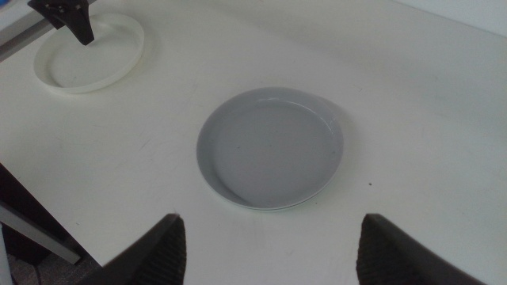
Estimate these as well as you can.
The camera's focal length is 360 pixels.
Left or right of the gripper: the grey bowl at pixel (270, 143)?
(1) left
(2) right
(2) right
How far does the arm still need to advance before the fingertips are even with the grey bowl at pixel (270, 143)?
(1) 63 cm
(2) 33 cm
(2) 33 cm
